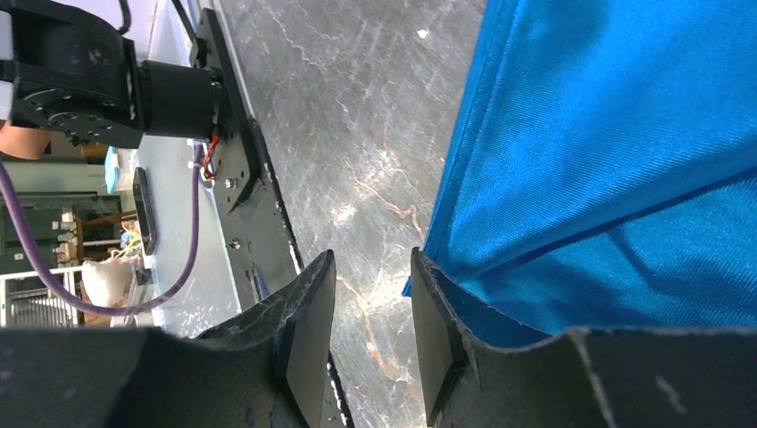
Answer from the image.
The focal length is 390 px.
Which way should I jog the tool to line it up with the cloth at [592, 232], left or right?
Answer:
Right.
